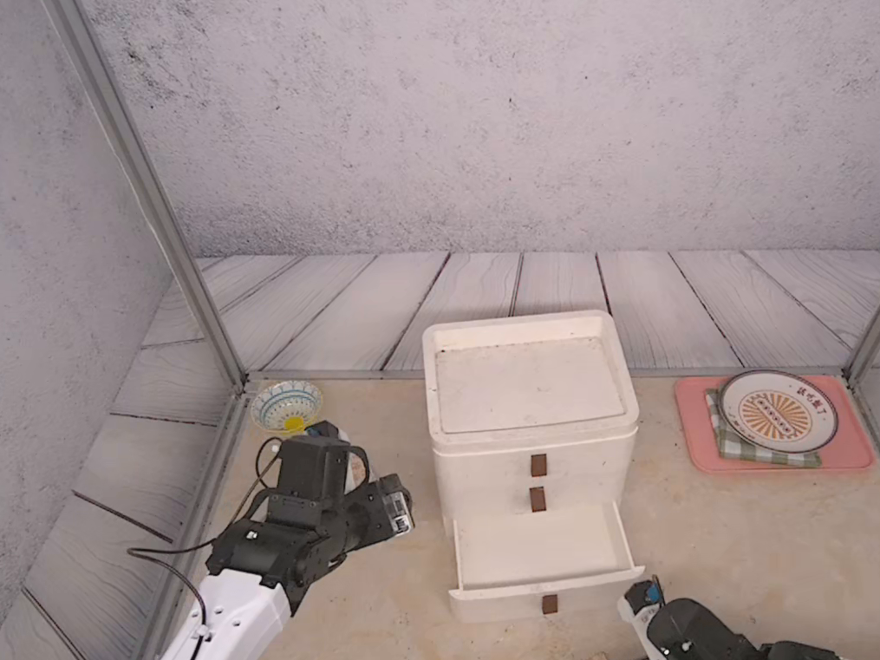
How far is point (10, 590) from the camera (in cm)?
71.1
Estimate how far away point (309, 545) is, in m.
0.560
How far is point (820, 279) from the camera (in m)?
1.122
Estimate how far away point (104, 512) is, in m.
0.881
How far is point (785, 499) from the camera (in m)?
1.059
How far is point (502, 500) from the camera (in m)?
0.928
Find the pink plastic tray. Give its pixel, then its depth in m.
(697, 436), 1.132 m
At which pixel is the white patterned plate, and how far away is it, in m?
(773, 410), 1.160 m
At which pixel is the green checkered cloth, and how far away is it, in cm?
(730, 443), 110.5 cm
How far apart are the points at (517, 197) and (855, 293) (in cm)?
61.8
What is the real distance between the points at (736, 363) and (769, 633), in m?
0.547
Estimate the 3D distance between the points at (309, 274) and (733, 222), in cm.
70.5
